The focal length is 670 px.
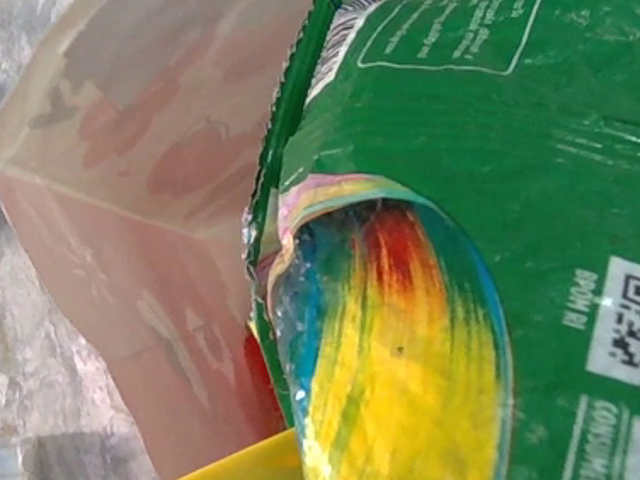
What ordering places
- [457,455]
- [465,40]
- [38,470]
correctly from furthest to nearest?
1. [38,470]
2. [465,40]
3. [457,455]

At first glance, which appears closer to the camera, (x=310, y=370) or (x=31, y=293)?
(x=310, y=370)

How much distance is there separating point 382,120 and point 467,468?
0.118 ft

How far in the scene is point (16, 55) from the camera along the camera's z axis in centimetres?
43.2

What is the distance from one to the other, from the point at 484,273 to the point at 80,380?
0.39 metres

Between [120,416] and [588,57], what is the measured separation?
1.242 feet

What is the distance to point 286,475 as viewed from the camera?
7.4cm

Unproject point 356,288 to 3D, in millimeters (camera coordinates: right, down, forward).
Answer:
(4, 5, 64)

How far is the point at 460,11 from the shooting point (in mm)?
80

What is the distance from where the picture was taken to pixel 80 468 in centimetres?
39.5

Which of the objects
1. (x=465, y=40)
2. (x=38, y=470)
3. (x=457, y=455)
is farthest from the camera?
(x=38, y=470)

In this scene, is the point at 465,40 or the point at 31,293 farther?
the point at 31,293

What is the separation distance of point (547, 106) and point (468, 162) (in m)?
0.01

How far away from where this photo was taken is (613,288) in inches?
2.23

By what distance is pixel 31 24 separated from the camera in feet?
1.42

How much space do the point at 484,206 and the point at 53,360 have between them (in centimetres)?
39.2

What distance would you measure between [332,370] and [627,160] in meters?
0.04

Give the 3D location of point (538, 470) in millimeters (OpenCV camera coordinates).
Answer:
(17, 18, 51)

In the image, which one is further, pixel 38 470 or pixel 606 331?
pixel 38 470

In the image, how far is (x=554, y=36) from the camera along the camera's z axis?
7.3 cm

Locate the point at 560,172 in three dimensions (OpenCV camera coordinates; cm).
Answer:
(2.3, -0.6, 6.3)

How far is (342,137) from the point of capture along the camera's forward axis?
72mm

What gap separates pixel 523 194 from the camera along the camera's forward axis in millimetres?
62
